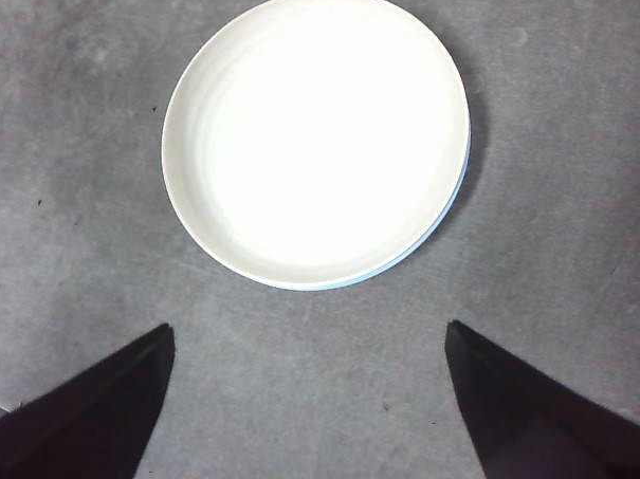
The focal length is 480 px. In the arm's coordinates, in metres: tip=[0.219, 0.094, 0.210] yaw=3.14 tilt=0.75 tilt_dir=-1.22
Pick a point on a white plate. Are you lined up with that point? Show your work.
White plate: pixel (316, 141)
Going straight down, the gripper lands at: (402, 366)
Gap right in the picture ≈ -0.049 m
Gap up in the picture ≈ 0.153 m
Picture right, in the arm's axes = (cos(yaw), sin(yaw)) = (cos(3.14), sin(3.14)) = (-1.000, 0.002)
Picture up, in the arm's axes = (-sin(yaw), cos(yaw)) = (-0.002, -1.000)
Move = gap right × picture right + gap up × picture up = -0.049 × (-1.000, 0.002) + 0.153 × (-0.002, -1.000) = (0.049, -0.153) m
Goal = tip + move = (0.219, 0.094) + (0.049, -0.153) = (0.268, -0.059) m
Distance to move = √(0.049² + (-0.153)²) = 0.161 m
Lined up (within 0.02 m)? 0.161 ≥ 0.02, so no
